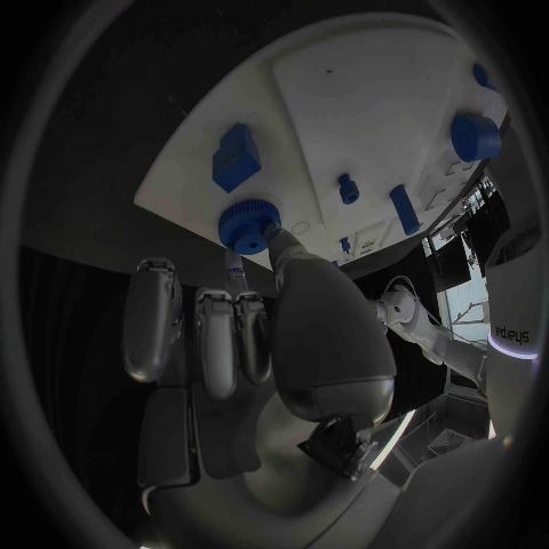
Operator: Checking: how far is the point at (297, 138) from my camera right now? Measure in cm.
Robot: ~6.8 centimetres
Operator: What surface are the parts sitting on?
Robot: A white tabletop
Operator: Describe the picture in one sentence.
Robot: A dim fisheye view from a robot's wrist shows a grey robotic hand touching a blue gear on a white table with other blue parts around it.
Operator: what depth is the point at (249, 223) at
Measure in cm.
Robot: ~12.6 centimetres
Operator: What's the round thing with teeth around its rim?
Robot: A blue gear
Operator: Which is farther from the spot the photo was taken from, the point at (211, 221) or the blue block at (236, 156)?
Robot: the point at (211, 221)
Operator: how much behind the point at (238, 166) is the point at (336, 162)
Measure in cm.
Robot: ~2.2 centimetres
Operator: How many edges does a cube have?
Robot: 12
